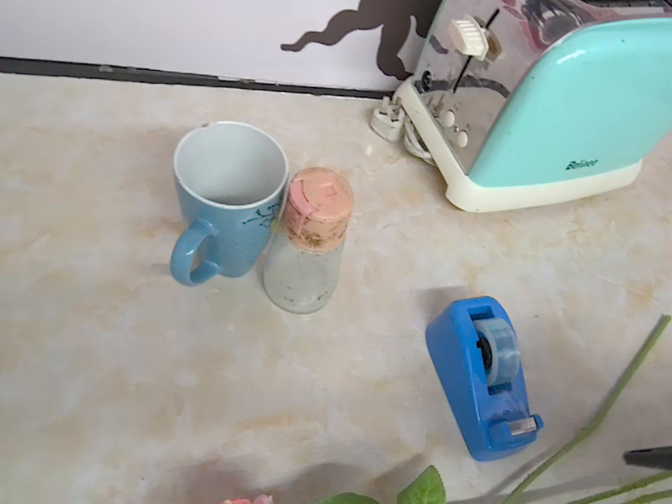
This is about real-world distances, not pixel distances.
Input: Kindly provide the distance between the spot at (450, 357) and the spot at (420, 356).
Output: The distance separating the spot at (450, 357) and the spot at (420, 356) is roughly 3.2 cm.
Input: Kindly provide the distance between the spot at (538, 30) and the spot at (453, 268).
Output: The distance separating the spot at (538, 30) and the spot at (453, 268) is roughly 20.5 cm.
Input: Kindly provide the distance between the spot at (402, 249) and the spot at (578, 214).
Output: The distance separating the spot at (402, 249) and the spot at (578, 214) is roughly 23.2 cm.
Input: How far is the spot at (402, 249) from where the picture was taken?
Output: From the viewpoint of this photo, the spot at (402, 249) is 49.1 cm away.
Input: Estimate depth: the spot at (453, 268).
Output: The image puts the spot at (453, 268) at a depth of 49.1 cm.
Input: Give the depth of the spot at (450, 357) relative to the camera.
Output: The range from the camera to the spot at (450, 357) is 40.4 cm.
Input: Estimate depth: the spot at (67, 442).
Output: The camera is separated from the spot at (67, 442) by 33.1 cm.
